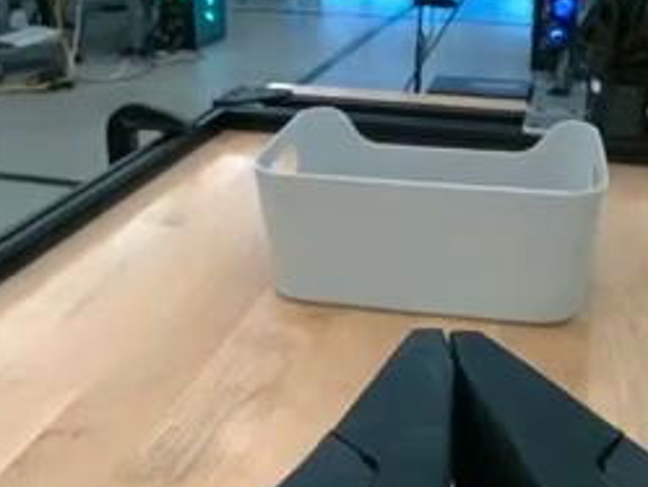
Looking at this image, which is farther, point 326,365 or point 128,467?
point 326,365

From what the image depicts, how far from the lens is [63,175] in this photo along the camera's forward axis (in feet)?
10.012

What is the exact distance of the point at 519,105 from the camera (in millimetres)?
825

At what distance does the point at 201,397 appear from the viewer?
41.8 centimetres

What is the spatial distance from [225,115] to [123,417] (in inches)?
17.54

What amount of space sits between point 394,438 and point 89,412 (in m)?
0.357

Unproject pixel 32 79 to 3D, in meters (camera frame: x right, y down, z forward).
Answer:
(-1.435, -0.814, 4.201)

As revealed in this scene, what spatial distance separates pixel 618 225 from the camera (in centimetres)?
58.7

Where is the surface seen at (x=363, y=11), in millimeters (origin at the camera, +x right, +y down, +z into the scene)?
(226, -1316, 4725)

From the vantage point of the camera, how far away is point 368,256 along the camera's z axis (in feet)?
1.540

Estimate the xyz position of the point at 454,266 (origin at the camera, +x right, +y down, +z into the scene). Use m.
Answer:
(0.072, 0.012, 0.459)

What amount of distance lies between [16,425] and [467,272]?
0.238 m

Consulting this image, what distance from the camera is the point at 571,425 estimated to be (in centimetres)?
7.6

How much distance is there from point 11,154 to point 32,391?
305.7 centimetres

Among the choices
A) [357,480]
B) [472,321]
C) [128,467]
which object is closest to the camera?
[357,480]

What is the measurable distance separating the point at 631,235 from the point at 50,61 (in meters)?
4.151

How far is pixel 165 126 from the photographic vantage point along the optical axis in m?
0.754

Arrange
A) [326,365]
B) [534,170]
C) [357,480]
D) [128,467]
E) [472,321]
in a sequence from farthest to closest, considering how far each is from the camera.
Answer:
[534,170] > [472,321] > [326,365] > [128,467] > [357,480]

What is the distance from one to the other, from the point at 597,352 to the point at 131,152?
0.480m

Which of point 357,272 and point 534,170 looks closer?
point 357,272

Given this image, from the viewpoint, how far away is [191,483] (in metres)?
0.362

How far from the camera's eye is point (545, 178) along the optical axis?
54.4cm
